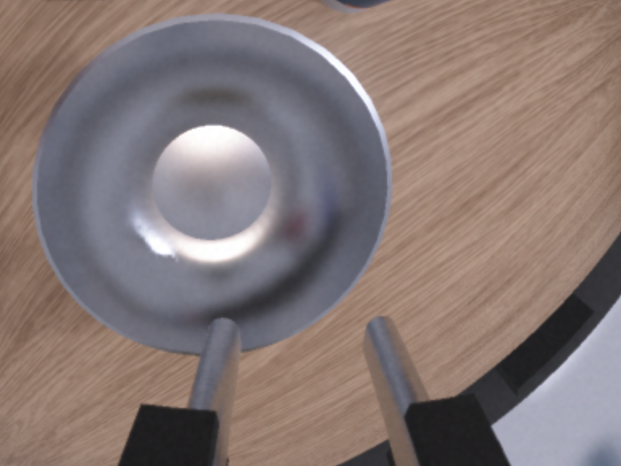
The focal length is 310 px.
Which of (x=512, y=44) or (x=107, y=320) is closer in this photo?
(x=107, y=320)

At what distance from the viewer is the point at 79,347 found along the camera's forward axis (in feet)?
0.658

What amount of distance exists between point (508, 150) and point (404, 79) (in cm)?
13.3

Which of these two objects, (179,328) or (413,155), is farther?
(413,155)

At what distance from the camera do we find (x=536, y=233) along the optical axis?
1.025 feet

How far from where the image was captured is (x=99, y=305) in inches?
5.59

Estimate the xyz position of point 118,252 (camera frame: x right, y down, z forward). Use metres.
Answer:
(-0.114, 0.010, 0.163)

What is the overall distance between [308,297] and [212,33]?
15.6 cm

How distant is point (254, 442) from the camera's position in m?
0.332

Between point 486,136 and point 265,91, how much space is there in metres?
0.188

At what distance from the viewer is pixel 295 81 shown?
0.147 m

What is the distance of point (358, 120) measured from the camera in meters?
0.149

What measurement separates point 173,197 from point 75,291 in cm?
8.0

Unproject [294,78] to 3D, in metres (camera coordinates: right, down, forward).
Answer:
(-0.006, -0.078, 0.145)

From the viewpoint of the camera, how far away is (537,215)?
299 mm

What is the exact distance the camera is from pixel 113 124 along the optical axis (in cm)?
13.4
